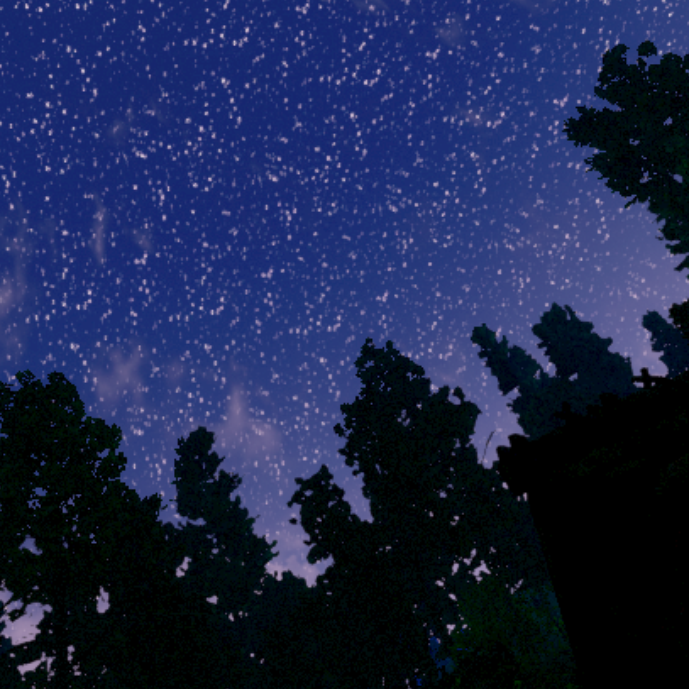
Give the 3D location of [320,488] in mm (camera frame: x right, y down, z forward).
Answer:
(-2671, 17399, 69350)

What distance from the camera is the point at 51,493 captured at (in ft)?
183

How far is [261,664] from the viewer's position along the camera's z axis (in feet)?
264

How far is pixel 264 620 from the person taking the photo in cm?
8193

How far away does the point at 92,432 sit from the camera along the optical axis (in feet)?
201

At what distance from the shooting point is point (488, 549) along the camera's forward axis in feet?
245

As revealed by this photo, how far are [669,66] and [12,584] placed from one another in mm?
95247

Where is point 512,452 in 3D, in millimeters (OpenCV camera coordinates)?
(2928, 1840, 9476)

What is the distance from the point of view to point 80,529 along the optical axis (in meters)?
50.8

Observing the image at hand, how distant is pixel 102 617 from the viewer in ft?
229

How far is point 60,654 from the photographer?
168ft

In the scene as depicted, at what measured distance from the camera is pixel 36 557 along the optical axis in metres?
51.2

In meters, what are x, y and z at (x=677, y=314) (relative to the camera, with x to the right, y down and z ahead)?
(29.30, -2.73, 45.84)
